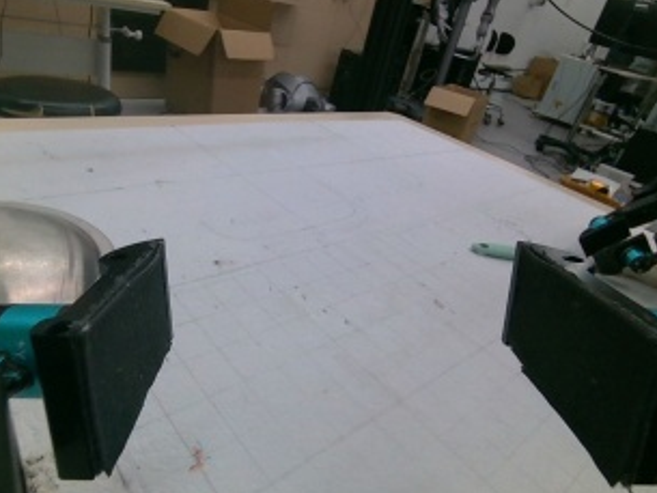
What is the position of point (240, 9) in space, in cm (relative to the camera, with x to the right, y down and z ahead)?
(-47.0, -125.3, 242.8)

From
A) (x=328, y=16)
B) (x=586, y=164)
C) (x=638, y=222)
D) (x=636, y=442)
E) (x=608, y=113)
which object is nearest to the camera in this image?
(x=636, y=442)

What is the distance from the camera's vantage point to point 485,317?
31.5 cm

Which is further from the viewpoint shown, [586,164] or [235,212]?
[586,164]

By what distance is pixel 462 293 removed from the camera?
0.333 m

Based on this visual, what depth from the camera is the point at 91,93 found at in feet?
3.763

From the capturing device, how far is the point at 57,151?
0.378 m

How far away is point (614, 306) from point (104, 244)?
276 millimetres

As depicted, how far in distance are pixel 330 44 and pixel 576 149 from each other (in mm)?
1896

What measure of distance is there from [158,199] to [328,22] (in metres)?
3.099

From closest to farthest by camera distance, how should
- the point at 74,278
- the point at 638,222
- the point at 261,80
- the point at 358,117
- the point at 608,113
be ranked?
the point at 74,278, the point at 638,222, the point at 358,117, the point at 261,80, the point at 608,113

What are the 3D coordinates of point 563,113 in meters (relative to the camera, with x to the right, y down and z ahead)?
(1.958, -1.122, 4.056)

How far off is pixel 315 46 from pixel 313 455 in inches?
127.56

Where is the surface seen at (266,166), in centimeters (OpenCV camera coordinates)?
(-6.2, -7.8, 45.3)

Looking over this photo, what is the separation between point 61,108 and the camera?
1033 mm

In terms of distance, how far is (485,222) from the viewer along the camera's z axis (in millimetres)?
459

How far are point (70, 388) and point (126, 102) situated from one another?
9.105 feet

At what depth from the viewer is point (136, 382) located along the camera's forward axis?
7.8 centimetres

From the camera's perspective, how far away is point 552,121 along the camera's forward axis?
423.3 centimetres

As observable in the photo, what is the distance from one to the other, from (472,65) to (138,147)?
3.700 meters

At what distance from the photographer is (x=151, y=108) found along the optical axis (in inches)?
98.38

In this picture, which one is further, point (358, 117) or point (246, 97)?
point (246, 97)

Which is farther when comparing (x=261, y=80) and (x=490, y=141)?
(x=490, y=141)
